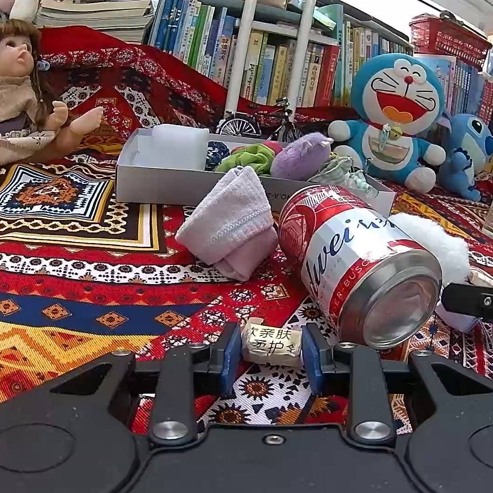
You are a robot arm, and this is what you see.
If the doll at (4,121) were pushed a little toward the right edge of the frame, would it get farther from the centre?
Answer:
No.
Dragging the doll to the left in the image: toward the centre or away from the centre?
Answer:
Away from the centre.
